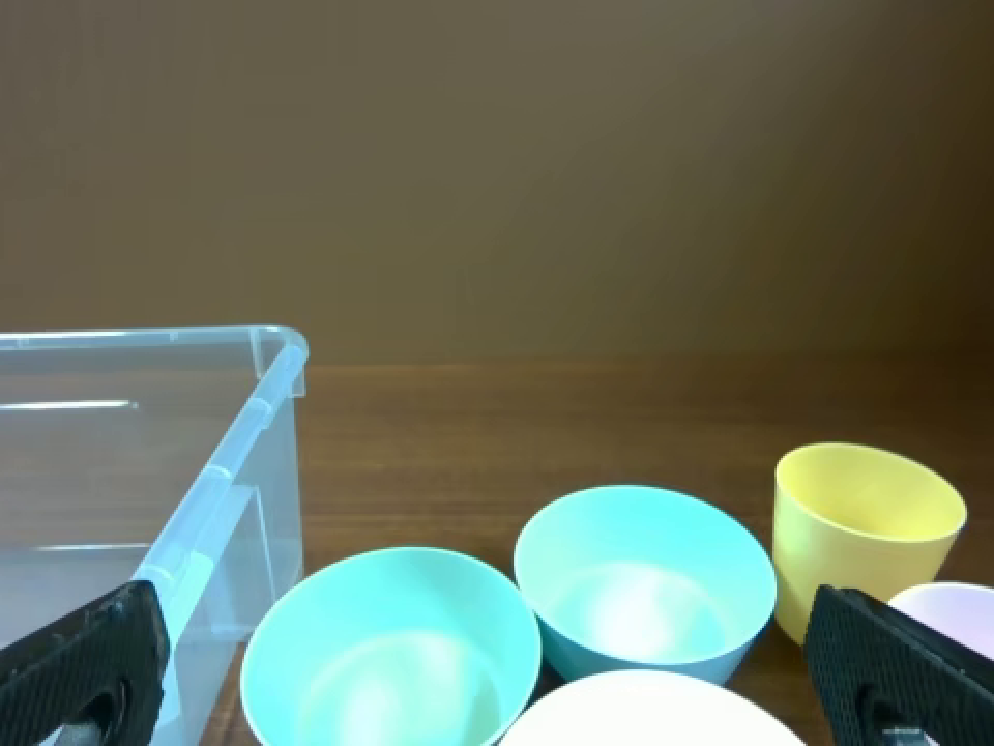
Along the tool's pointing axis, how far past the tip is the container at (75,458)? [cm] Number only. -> 23.8
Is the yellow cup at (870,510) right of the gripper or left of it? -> right
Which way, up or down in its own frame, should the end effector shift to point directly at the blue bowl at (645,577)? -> down
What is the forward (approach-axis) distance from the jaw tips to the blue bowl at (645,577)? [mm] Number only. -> 215
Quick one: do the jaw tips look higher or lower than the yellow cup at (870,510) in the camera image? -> Lower.
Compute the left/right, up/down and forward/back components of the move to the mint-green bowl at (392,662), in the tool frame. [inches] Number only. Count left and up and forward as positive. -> [2.1, -7.3, 6.2]
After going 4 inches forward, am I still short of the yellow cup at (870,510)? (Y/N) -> Y.
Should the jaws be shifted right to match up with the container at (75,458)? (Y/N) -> N.
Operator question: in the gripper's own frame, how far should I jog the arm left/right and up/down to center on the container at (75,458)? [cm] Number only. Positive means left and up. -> [23.6, -12.4]
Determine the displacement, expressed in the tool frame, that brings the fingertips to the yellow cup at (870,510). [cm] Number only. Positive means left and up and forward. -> [-18.4, -13.4, 20.7]
